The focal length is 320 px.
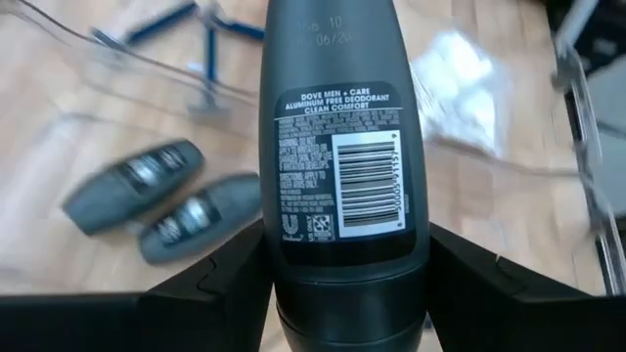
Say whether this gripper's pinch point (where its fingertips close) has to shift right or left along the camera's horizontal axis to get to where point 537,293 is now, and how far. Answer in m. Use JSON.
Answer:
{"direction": "right", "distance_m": 0.031}

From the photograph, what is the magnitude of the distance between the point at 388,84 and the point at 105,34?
1.209 feet

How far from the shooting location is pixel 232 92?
340 mm

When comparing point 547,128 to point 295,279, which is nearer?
point 295,279

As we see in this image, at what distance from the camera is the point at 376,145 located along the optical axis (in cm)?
6.9

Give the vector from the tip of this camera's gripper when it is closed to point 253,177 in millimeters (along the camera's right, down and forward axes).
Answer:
(-62, -21, 160)

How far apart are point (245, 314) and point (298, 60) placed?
6.0 centimetres

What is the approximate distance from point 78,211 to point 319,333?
22.9cm

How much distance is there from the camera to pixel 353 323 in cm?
7.4

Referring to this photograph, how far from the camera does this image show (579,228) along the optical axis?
39.9 cm

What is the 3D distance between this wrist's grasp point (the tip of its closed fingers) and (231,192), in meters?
0.169

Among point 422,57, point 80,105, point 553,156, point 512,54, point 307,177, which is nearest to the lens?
point 307,177

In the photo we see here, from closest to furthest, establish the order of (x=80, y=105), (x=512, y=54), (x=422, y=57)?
(x=80, y=105), (x=422, y=57), (x=512, y=54)

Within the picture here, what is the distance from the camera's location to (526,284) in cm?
6.2

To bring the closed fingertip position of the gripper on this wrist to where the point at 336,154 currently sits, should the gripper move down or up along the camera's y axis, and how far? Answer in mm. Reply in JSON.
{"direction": "up", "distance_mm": 25}

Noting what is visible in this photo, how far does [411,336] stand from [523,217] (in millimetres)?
378

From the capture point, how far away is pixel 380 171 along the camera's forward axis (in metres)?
0.070

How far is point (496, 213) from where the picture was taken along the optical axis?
0.373 m

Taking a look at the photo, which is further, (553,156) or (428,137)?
(553,156)

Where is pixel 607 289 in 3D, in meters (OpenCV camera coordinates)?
(0.350, 0.133, 0.375)

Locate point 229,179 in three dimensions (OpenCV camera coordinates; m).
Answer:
(-0.072, 0.000, 0.265)

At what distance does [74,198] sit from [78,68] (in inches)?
6.11

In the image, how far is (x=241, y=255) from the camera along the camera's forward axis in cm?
7.6

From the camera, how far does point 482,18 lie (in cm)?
50.6

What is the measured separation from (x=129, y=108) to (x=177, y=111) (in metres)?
0.044

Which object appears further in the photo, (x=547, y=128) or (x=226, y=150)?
(x=547, y=128)

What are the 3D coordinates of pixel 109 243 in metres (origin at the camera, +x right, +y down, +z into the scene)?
(-0.170, 0.053, 0.259)
